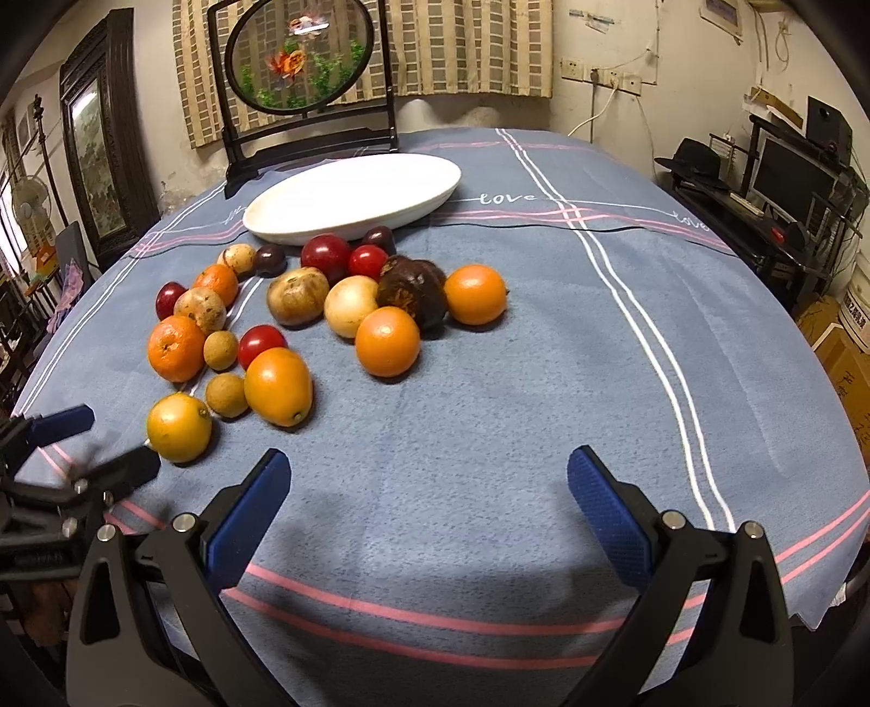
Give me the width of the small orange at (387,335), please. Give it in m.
That'd be about 0.034 m.

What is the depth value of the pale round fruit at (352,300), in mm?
Around 190 mm.

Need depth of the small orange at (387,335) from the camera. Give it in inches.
The small orange at (387,335) sits about 6.5 in away.

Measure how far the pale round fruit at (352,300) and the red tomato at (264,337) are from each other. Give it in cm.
Approximately 5.6 cm.

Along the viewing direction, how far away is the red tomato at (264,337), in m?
About 0.177 m from the camera.

